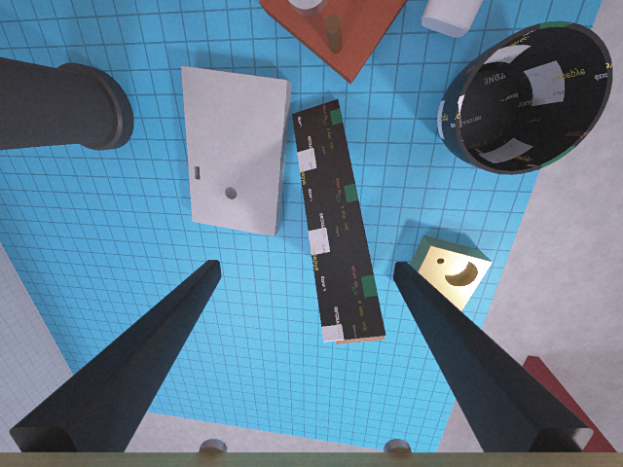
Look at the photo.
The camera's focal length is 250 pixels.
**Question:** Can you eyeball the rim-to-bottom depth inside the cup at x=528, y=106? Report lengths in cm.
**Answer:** 7.5 cm.

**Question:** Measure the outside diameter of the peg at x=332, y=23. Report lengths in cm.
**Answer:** 1.1 cm.

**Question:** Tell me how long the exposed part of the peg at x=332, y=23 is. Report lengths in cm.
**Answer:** 5.4 cm.

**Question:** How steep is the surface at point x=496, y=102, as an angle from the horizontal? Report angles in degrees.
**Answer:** 0 degrees.

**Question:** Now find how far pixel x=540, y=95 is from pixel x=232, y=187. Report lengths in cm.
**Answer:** 31.2 cm.

